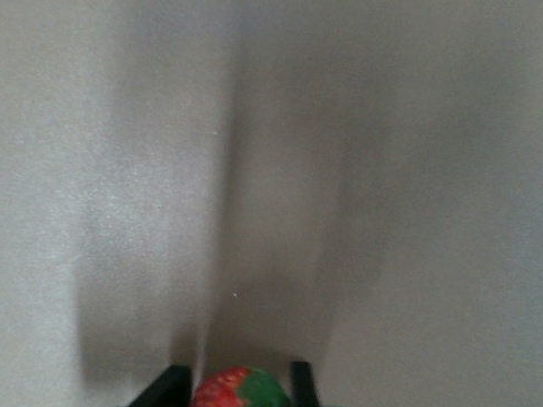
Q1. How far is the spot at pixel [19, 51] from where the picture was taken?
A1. 0.133 m

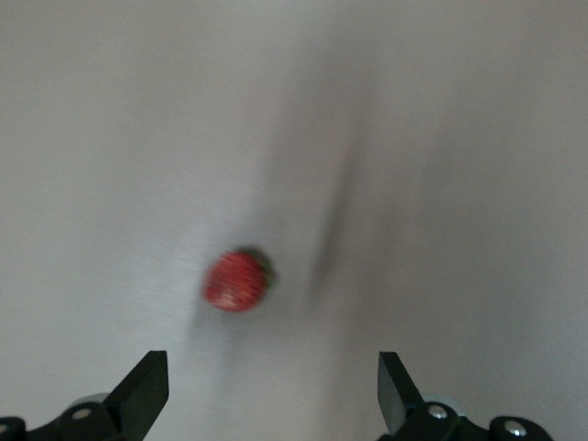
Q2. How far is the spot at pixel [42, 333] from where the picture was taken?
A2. 0.202 m

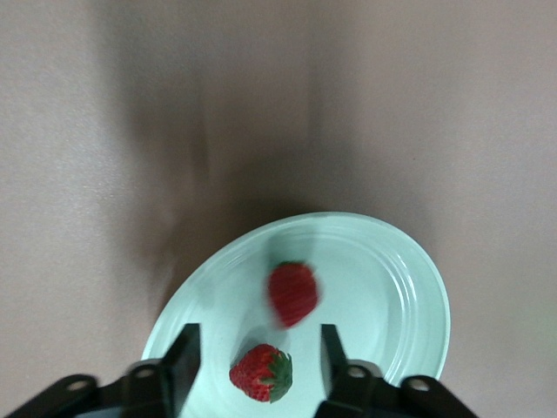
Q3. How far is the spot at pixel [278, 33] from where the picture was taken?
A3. 0.176 m

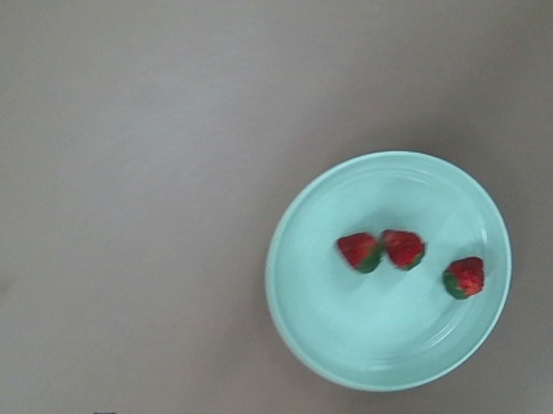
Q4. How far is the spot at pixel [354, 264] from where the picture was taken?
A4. 0.395 m

